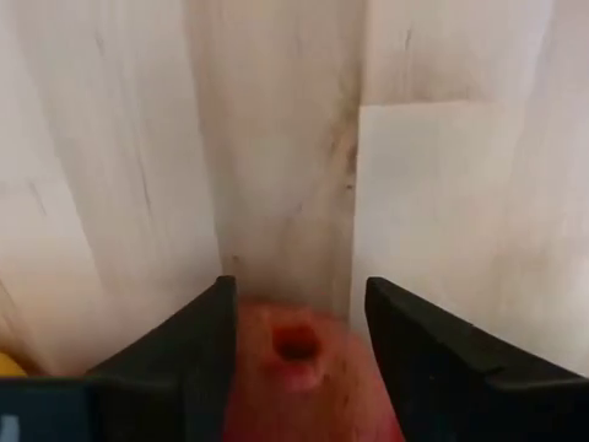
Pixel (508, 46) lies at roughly 10.6 cm from the camera.
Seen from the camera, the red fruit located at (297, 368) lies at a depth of 14.0 cm.
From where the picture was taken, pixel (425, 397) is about 7.7 cm away.
